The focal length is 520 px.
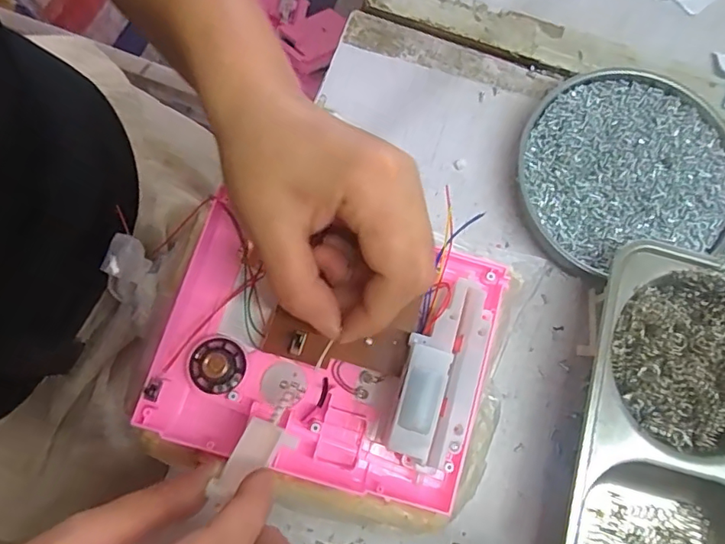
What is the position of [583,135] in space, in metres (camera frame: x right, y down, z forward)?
(0.140, -0.086, 0.328)

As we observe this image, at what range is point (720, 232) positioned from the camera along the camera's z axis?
0.307 m

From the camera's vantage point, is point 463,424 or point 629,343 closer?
point 463,424

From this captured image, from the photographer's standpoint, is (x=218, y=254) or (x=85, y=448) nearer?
(x=218, y=254)

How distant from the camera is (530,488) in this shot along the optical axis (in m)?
0.289

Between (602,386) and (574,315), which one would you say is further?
(574,315)

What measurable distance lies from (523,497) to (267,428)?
0.155 metres

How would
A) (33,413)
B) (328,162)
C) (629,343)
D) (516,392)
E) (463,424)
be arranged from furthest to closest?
(33,413)
(516,392)
(629,343)
(463,424)
(328,162)

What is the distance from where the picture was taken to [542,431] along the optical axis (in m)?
0.298

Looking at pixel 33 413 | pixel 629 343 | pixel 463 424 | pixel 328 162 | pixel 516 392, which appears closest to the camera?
pixel 328 162

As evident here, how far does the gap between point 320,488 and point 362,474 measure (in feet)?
0.076

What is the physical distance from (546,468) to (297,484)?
0.144m

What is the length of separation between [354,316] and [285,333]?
6.3 centimetres

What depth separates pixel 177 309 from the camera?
276mm

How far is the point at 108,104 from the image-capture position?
40.0 centimetres

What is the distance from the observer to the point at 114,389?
0.356 m

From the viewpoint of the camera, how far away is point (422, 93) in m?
0.353

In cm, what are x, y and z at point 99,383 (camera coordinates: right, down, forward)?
(-17.7, 7.6, 35.2)

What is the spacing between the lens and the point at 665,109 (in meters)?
0.327

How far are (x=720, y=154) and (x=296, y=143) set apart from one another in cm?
26.8

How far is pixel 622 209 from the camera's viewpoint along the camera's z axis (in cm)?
31.7

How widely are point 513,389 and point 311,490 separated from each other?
0.132 metres

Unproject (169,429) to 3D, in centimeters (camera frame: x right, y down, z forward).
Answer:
(-9.5, 7.8, 25.6)
